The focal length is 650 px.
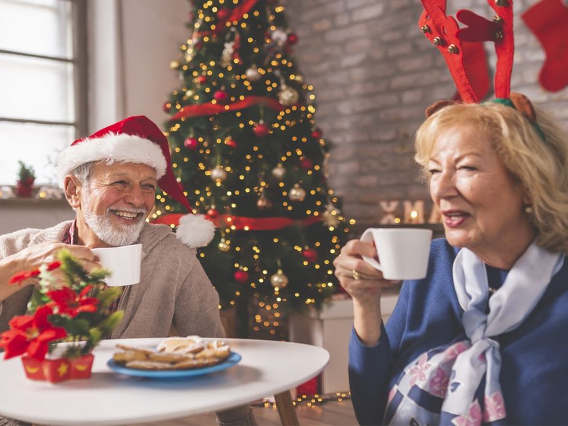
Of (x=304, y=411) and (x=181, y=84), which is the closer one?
(x=304, y=411)

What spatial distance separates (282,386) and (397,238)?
296mm

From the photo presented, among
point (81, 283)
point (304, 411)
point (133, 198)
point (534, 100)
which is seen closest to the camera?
point (81, 283)

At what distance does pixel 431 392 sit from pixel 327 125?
349 centimetres

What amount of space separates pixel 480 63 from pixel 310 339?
6.11ft

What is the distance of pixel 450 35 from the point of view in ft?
5.28

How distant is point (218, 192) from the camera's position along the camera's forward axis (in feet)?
11.0

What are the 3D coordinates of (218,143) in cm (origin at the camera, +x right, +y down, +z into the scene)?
(-34, -36, 336)

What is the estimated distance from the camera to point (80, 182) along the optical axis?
188 centimetres

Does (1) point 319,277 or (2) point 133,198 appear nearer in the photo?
(2) point 133,198

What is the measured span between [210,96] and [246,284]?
1.02 meters

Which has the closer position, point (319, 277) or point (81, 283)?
point (81, 283)

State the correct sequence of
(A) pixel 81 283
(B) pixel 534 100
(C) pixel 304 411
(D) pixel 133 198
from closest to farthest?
(A) pixel 81 283 → (D) pixel 133 198 → (C) pixel 304 411 → (B) pixel 534 100

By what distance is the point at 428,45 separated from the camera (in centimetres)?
401

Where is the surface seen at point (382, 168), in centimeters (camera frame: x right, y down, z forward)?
(64, -29, 424)

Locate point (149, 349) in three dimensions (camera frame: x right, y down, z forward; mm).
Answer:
(-277, 280, 1344)

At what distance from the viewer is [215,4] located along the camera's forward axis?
11.6ft

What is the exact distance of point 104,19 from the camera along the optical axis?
409 cm

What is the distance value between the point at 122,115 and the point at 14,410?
11.0 ft

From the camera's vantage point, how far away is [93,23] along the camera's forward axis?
4.16 m

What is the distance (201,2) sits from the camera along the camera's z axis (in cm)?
361

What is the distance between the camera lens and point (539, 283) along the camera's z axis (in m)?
1.21

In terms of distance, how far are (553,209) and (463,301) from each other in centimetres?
25
